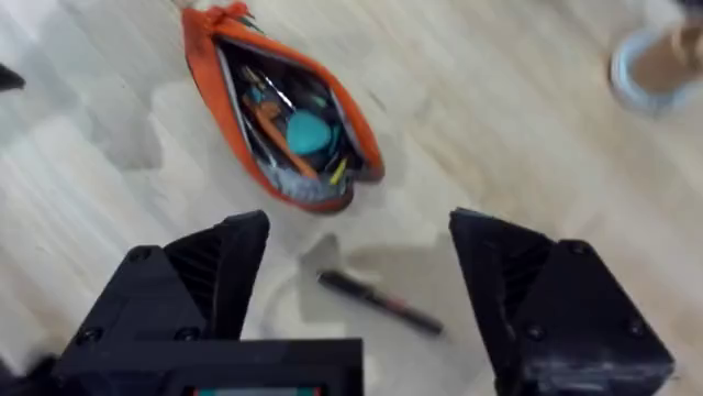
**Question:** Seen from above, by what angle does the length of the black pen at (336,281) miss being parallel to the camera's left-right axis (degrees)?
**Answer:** 24

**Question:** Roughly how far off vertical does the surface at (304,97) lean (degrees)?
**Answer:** 83

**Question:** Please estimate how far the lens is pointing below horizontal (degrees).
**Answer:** 85

